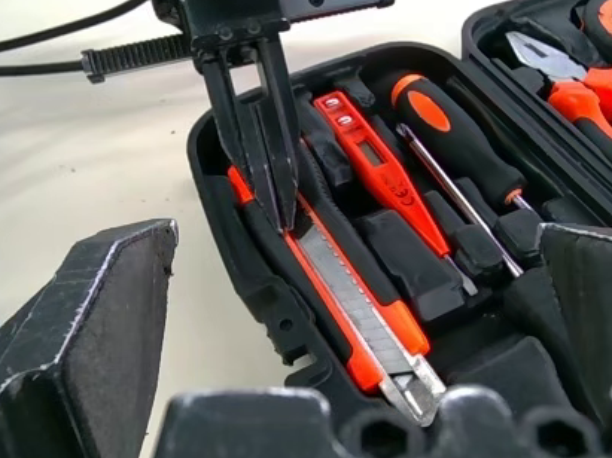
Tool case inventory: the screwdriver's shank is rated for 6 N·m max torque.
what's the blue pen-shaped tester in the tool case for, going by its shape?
it's red-orange, not blue; looks like a voltage tester
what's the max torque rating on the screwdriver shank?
It's rated for 6 N·m.
In this picture, how far from the camera is the black-and-orange utility knife at (347, 301)?
Roughly 8.5 in.
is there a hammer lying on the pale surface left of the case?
No, there's no hammer there.
Using depth, how far is the black-and-orange utility knife at (347, 301) from the black-and-orange-handled screwdriver at (459, 167)?
~3.3 in
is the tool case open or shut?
open
In this image, which is closer: point (328, 305) or the black-and-orange-handled screwdriver at (459, 167)?
The closer one is point (328, 305).
